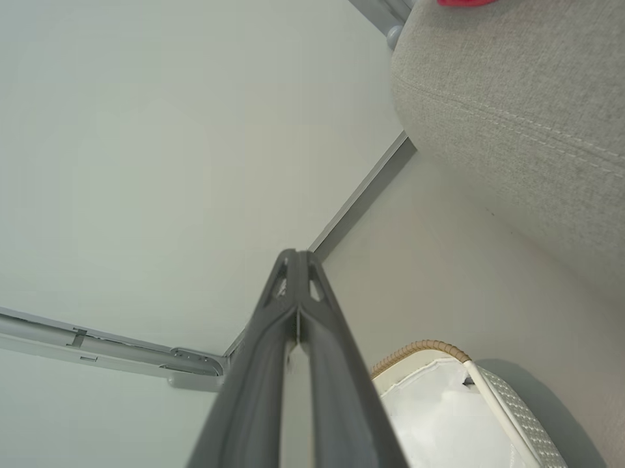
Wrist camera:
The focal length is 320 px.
What is the direct line distance between point (352,202) and point (405,260)? Give it in centimetres. 18.9 cm
What's the distance between point (411,296) and point (471,204)? Give it in centimetres. 21.4 cm
How far into the scene is point (352,202), counting from the camera? Give it in centimetres. 78.5 cm
Depth to point (403,316), please. Give it in centimetres. 64.9 cm
What is the distance between the camera and point (402,291)? Give it in centimetres. 67.8 cm
As seen in the photo, which lies farther from the camera: point (471,204) or point (478,166)? point (471,204)
What's the z-distance of point (411,296) from the camera? Give it in centimetres. 65.3 cm
What is the distance between the camera and point (405,260)? Give it in centimetres. 71.0 cm
